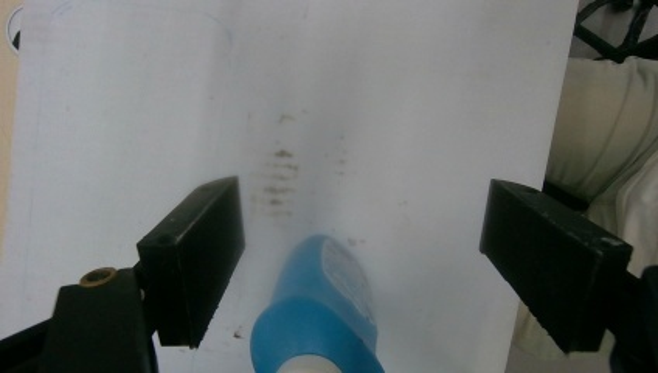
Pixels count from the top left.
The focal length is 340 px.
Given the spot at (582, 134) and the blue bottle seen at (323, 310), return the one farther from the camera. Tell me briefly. The spot at (582, 134), I'd say.
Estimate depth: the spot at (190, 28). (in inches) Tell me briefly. Somewhere near 12.2 inches.
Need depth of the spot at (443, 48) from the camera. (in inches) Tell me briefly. About 11.8 inches.
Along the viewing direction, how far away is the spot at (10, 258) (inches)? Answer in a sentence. I'd say 13.0 inches.
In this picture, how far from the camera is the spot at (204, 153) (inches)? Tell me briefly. Looks like 12.4 inches.
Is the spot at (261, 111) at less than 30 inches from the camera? Yep
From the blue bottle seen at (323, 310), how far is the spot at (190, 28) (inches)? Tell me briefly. ~11.1 inches
